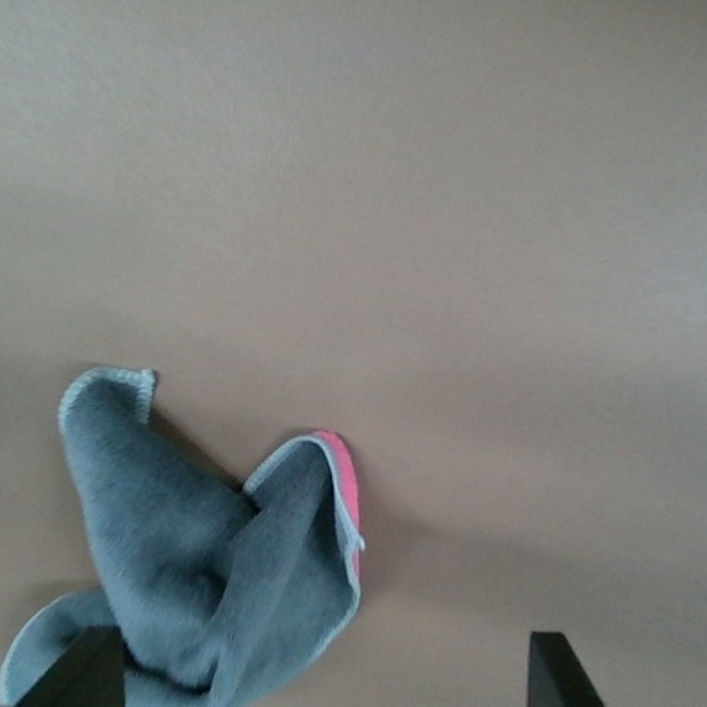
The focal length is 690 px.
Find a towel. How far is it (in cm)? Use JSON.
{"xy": [227, 584], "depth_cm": 28.5}
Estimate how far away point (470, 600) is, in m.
0.343
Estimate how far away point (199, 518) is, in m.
0.302
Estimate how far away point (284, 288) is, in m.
0.307
